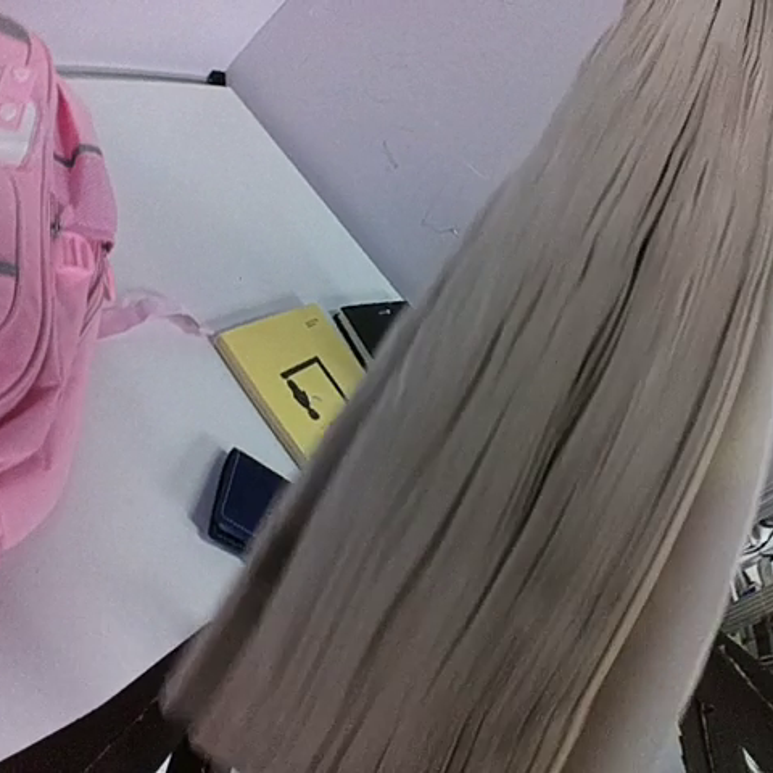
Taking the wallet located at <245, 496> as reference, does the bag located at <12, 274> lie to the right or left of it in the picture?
Left
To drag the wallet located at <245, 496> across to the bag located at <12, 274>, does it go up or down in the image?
Up
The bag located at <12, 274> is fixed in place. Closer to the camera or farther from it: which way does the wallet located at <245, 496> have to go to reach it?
Closer
